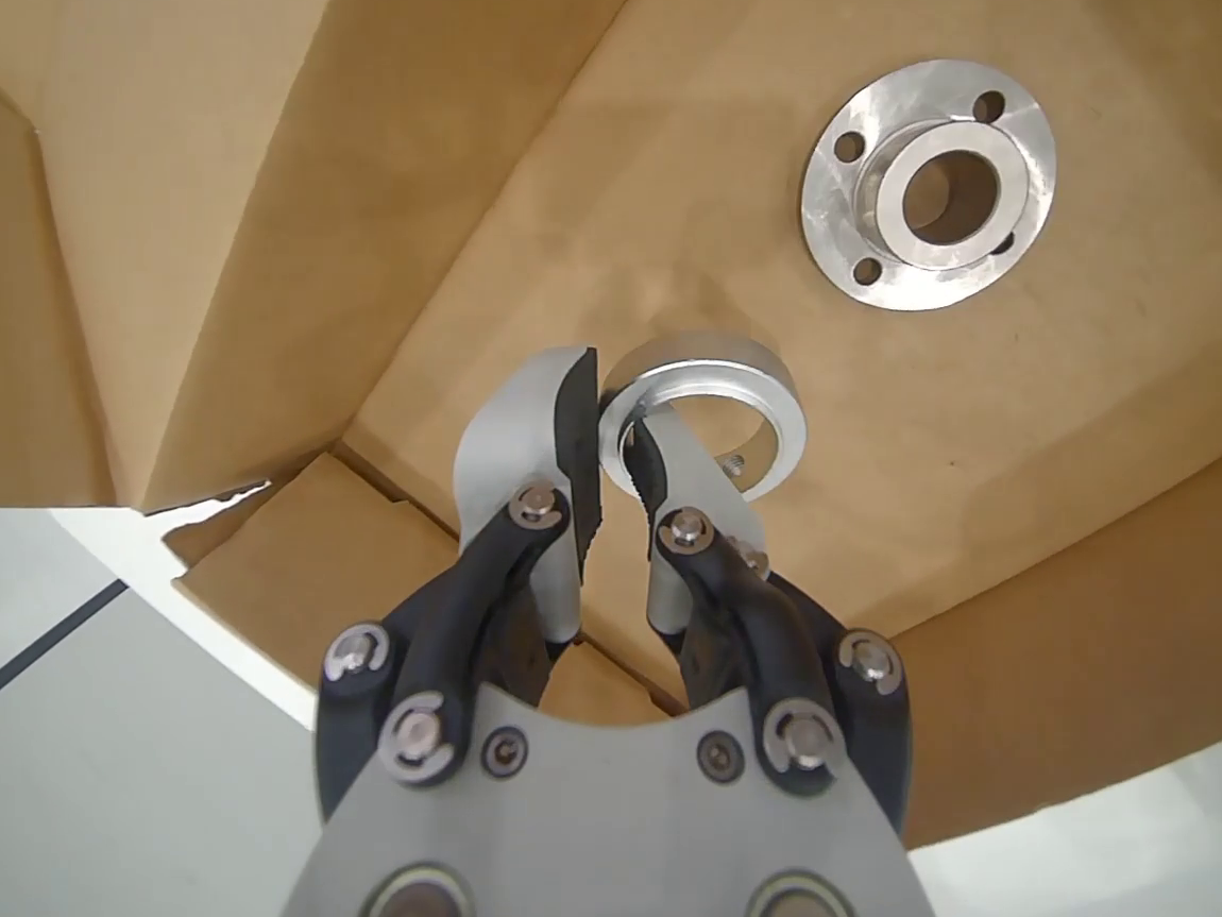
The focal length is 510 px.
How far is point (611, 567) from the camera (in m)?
0.195
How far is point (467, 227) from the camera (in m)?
0.152
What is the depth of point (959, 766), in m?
0.140
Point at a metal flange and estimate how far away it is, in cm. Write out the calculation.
Location: (948, 222)
Endpoints: (846, 103), (1010, 267)
Size in the image = sqrt((1010 - 846)^2 + (267 - 103)^2) = 232 px
Physical size ≈ 5.6 cm
Depth = focal length * physical size / size in the image = 510 * 5.6 / 232 = 12.3 cm
